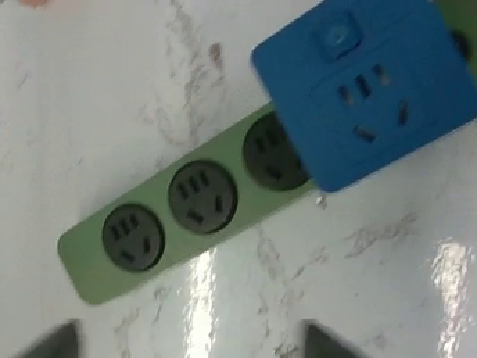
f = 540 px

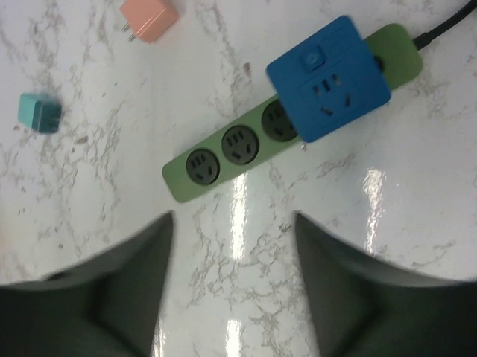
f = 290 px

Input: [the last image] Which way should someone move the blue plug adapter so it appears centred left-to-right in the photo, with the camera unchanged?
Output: left
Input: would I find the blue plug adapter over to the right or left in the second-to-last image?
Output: right
